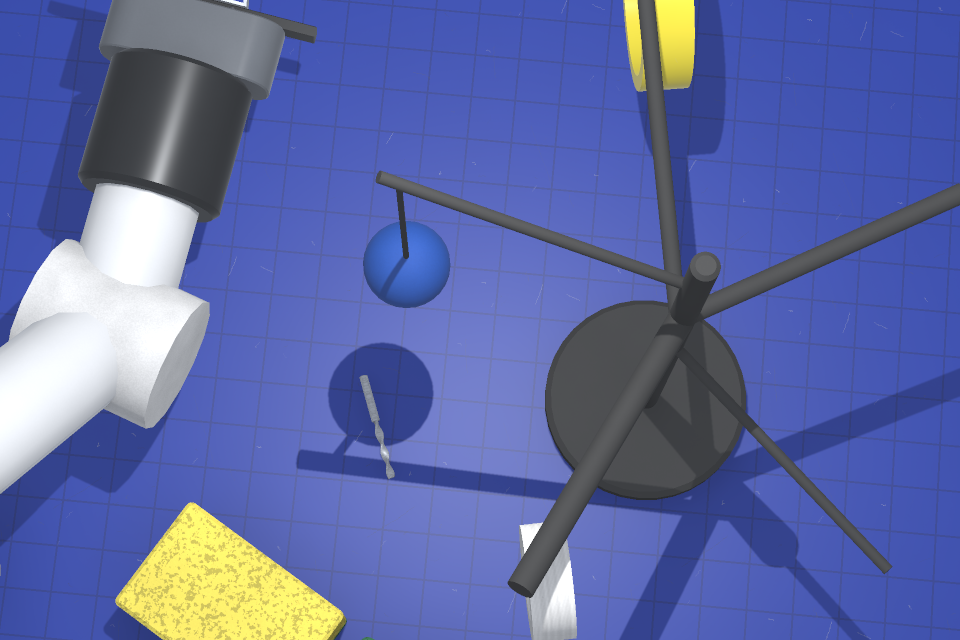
I'd like to know which is nearer the camera: pixel (1, 402) or pixel (285, 47).
pixel (1, 402)
I'd like to know which is nearer the camera: pixel (603, 393) or the ball at (410, 272).
ball at (410, 272)
depth from camera for pixel (526, 366)
(in cm) Just the number.
119.5
